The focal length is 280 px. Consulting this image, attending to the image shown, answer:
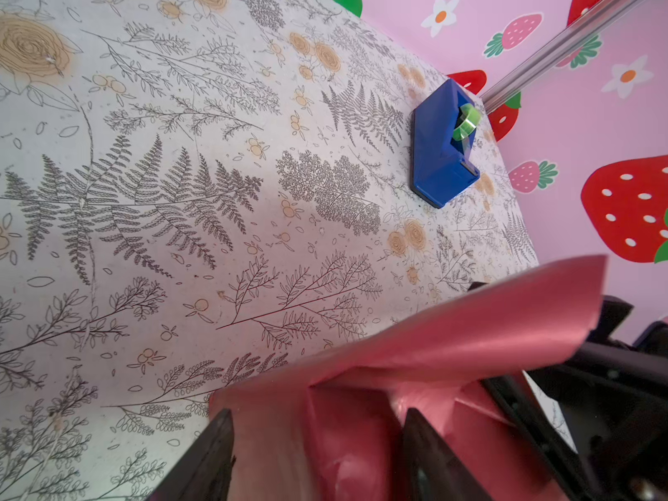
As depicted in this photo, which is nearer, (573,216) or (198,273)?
(198,273)

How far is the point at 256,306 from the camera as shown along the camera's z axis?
211 mm

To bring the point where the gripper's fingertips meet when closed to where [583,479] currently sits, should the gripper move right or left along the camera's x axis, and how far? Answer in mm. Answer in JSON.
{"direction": "right", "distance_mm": 97}

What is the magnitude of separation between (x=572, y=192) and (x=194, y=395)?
0.741m

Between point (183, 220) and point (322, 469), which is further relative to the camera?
point (183, 220)

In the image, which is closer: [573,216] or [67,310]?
[67,310]

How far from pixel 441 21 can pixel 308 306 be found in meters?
0.559

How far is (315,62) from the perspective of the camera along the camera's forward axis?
1.152ft

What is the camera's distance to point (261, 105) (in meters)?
0.279

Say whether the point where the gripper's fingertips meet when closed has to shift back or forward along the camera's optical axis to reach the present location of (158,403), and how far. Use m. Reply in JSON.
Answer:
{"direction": "forward", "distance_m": 0.066}

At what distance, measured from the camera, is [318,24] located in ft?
1.252

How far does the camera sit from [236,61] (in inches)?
10.89

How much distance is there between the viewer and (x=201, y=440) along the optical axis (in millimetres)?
74

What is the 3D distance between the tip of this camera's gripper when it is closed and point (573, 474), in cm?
9.8

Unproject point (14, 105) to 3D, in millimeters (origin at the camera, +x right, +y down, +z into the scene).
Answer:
(-193, -82, 161)

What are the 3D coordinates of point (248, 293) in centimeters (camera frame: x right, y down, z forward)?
(-6.6, 3.1, 21.1)

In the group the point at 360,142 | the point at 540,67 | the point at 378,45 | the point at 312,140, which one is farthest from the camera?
the point at 540,67

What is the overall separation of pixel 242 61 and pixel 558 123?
0.663 metres

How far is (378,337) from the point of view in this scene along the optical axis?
9.0cm

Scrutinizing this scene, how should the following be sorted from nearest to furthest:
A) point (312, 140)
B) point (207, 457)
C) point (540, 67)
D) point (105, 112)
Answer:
point (207, 457) < point (105, 112) < point (312, 140) < point (540, 67)

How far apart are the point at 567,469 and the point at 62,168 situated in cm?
29.0

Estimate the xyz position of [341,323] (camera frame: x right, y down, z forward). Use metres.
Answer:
(0.006, 0.063, 0.253)

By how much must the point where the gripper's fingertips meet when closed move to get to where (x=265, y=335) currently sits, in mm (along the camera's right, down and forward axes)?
(-47, 6, 117)

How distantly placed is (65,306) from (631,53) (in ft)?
2.851

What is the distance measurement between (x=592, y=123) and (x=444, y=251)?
462mm

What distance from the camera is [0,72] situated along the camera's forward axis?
163 millimetres

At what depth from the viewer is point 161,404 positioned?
0.518 feet
